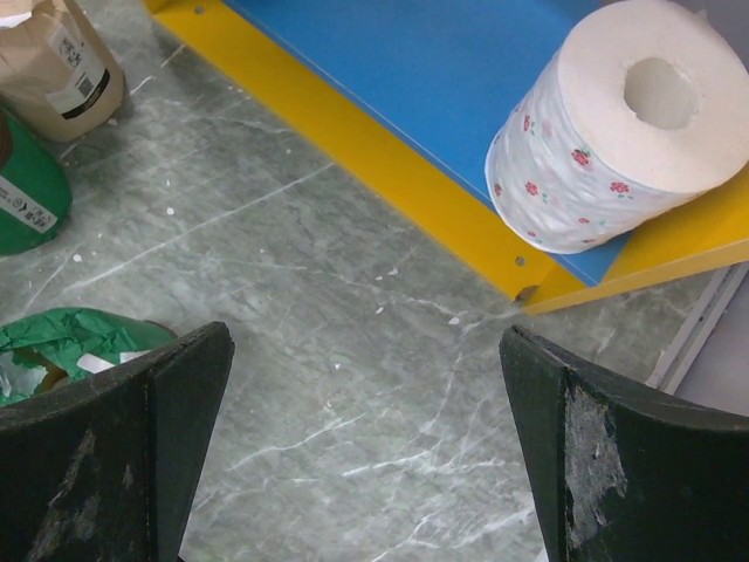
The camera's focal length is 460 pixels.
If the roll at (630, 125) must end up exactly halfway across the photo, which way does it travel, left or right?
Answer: left
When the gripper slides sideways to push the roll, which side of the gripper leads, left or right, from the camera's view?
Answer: right
